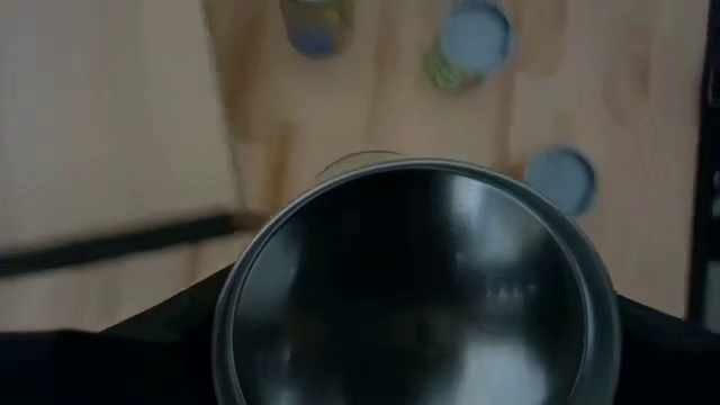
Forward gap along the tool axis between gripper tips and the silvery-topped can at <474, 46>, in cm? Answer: 23.7
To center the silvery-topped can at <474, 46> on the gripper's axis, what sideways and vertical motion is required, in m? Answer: right 0.083, up 0.077
